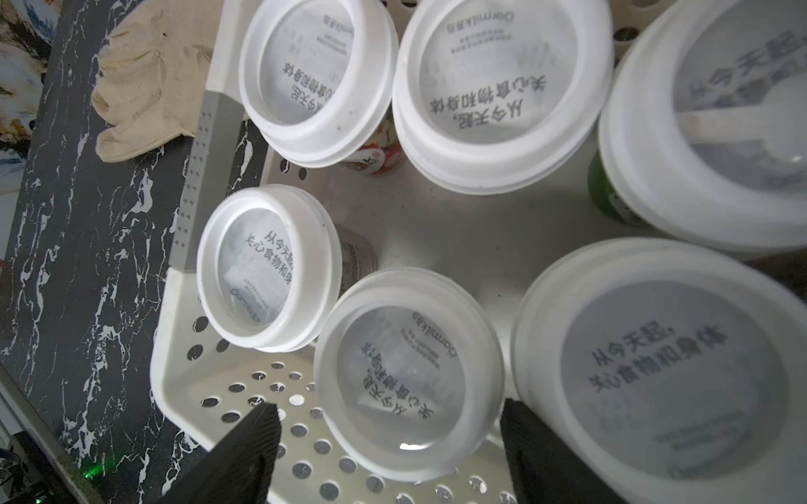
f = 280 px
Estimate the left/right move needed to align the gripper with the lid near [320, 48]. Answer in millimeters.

31 millimeters left

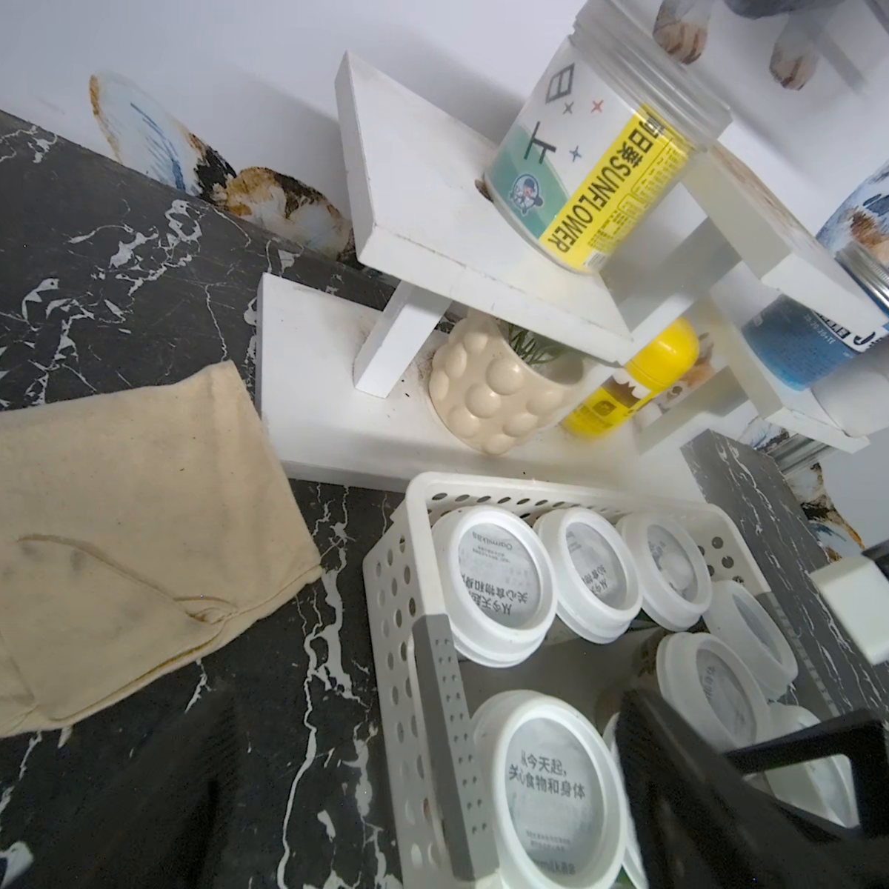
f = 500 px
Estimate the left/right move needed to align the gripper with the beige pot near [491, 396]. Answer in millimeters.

37 millimeters right

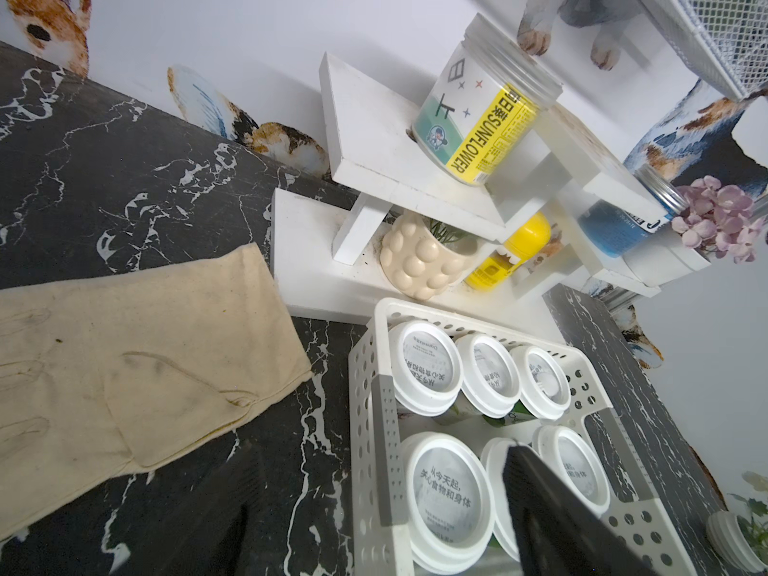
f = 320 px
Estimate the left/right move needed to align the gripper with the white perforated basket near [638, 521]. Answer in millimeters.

255 millimeters right

